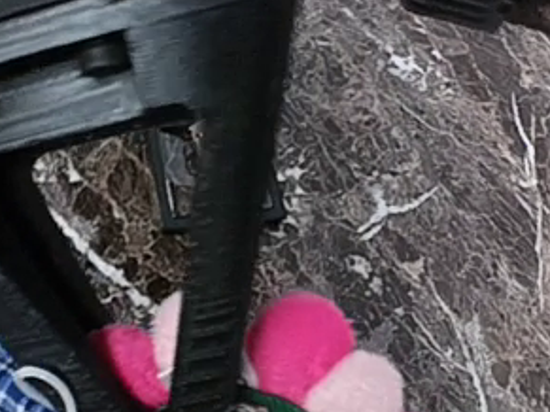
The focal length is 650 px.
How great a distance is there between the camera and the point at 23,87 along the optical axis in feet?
0.255

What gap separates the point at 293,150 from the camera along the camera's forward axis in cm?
38.9

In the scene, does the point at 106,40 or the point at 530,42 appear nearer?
the point at 106,40

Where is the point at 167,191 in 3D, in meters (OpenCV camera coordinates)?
(-0.058, -0.008, 0.346)

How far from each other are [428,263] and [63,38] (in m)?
0.338

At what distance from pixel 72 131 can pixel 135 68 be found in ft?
0.040

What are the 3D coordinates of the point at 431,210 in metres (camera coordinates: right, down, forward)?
(0.099, 0.003, 0.402)

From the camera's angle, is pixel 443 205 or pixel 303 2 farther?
pixel 303 2

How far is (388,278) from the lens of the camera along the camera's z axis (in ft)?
1.222

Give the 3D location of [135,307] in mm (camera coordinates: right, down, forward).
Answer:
(-71, 51, 320)

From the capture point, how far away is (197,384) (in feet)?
0.306

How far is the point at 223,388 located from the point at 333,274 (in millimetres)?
272

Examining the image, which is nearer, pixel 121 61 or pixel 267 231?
pixel 121 61

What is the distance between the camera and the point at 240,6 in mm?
73

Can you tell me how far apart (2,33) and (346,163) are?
1.098 ft

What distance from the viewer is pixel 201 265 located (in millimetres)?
86

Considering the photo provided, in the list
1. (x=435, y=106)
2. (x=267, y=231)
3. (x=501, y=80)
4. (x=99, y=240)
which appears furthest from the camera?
(x=501, y=80)

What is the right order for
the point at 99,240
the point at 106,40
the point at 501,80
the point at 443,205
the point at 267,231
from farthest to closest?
the point at 501,80 → the point at 443,205 → the point at 267,231 → the point at 99,240 → the point at 106,40

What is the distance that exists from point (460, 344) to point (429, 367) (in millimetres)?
26

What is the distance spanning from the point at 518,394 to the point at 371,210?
0.146 m

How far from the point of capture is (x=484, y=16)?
4.25 inches

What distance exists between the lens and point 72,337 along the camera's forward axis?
0.091 m

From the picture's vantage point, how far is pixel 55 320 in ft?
0.293
